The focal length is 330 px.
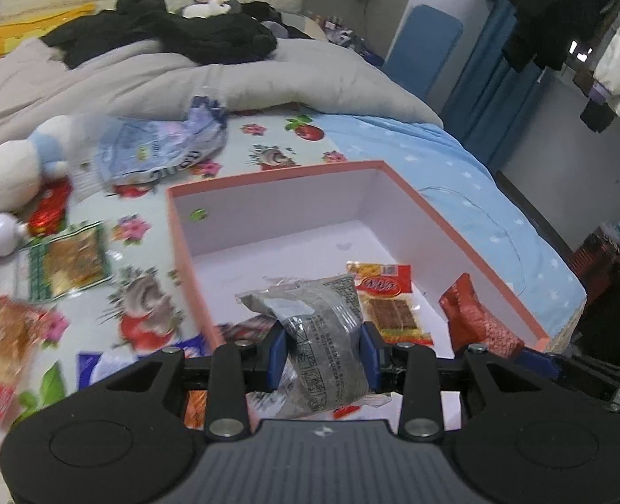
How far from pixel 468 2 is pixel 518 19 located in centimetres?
92.6

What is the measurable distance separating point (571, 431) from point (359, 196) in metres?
0.47

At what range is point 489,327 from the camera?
186mm

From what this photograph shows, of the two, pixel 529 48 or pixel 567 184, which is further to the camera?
pixel 567 184

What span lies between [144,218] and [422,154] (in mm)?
652

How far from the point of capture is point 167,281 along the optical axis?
38.5cm

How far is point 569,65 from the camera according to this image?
4.102 feet

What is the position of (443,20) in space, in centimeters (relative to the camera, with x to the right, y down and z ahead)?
(67.2, -120.3, 130.6)

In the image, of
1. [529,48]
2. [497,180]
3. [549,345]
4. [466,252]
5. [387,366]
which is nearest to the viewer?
[387,366]

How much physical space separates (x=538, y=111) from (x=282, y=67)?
194.3 cm

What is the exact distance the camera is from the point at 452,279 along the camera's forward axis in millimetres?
405

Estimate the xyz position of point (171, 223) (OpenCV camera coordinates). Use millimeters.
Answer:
(-147, -30, 330)

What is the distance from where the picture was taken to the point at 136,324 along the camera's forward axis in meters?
0.34

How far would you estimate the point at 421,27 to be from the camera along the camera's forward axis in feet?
4.67

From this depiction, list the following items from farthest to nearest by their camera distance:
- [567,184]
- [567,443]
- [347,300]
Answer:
[567,184] > [347,300] > [567,443]

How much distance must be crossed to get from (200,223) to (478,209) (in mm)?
587

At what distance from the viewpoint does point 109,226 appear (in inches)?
16.17

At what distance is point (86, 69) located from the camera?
528 mm

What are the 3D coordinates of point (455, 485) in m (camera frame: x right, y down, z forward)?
(0.024, 0.040, 0.042)

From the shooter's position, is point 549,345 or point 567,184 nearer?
point 549,345

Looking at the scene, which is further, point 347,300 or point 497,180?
point 497,180

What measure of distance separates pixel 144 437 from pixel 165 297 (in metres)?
0.35

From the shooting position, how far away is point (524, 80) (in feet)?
5.28
